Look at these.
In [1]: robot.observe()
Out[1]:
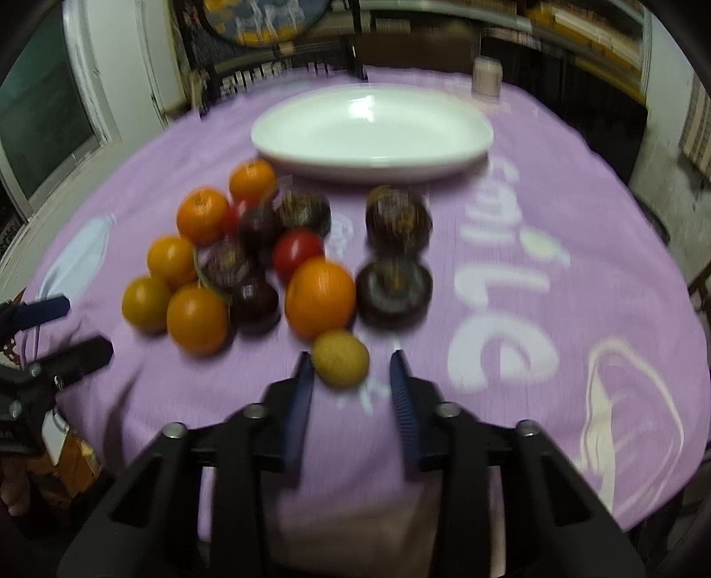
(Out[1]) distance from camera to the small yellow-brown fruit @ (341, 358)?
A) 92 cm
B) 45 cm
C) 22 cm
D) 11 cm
D
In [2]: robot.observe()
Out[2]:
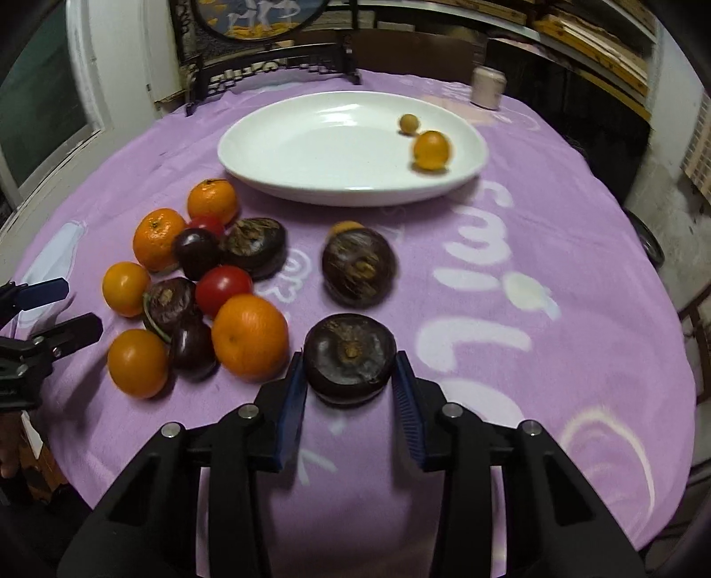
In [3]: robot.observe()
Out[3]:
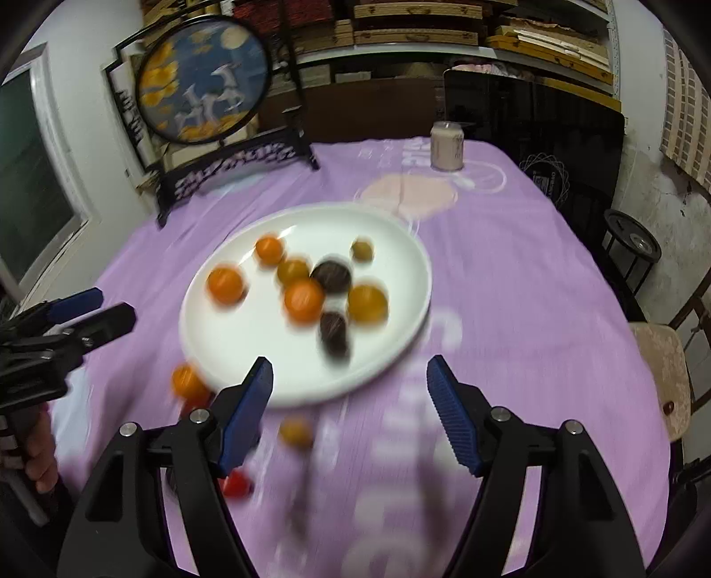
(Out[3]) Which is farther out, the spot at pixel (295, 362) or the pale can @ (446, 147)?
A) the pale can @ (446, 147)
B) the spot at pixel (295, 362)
A
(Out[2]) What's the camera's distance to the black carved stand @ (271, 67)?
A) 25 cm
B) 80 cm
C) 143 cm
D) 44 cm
D
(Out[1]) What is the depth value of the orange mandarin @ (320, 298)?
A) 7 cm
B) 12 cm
B
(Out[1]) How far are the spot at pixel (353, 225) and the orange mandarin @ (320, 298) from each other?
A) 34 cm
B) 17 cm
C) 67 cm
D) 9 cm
D
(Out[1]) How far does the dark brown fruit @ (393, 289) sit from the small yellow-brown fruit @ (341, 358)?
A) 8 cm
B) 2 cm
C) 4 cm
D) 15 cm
C
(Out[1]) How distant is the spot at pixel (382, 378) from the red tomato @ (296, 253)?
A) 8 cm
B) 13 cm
A
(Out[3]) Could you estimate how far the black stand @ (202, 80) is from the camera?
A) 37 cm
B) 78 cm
A
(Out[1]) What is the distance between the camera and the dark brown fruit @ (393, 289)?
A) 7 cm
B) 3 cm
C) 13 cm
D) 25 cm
C
